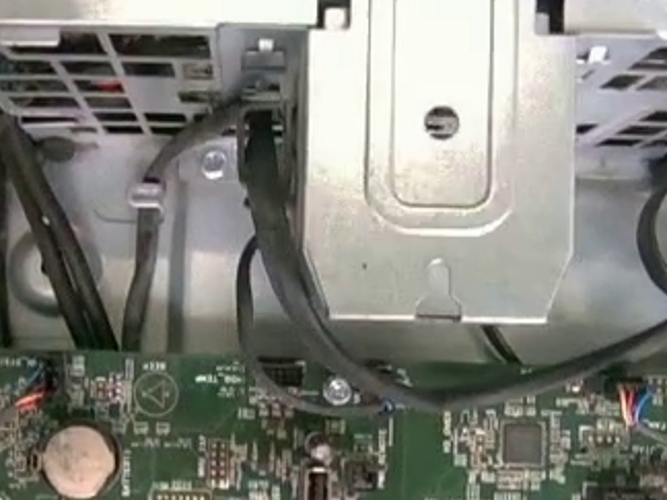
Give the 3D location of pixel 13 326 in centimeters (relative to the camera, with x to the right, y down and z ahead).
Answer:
(-9.6, 2.3, 23.4)

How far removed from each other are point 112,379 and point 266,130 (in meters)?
0.092

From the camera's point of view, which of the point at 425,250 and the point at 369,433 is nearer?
the point at 425,250

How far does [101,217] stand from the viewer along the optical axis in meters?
0.241

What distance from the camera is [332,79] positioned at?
15.1 centimetres

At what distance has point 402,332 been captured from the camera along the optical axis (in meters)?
0.244

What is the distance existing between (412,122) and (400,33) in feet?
0.053

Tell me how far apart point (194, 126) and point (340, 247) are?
0.084 meters

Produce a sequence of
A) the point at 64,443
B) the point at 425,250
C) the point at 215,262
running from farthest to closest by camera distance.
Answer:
the point at 215,262 > the point at 64,443 > the point at 425,250

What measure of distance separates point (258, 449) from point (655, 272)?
11.5 centimetres

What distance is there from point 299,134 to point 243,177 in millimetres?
18

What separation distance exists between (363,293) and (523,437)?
0.105 metres

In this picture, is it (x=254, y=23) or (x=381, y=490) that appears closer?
(x=254, y=23)

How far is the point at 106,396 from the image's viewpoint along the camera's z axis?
219mm

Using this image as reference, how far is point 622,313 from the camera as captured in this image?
0.826 feet

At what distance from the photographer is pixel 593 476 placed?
23.2cm

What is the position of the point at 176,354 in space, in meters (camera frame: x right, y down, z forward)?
(-0.044, 0.029, 0.223)

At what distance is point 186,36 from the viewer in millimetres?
158

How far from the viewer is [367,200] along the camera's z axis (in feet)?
0.491

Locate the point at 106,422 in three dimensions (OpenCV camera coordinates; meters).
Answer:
(-0.063, 0.048, 0.219)

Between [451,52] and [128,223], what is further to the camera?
[128,223]

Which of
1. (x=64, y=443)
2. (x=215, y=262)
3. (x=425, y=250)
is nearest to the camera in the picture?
(x=425, y=250)

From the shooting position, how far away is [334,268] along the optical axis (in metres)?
0.148
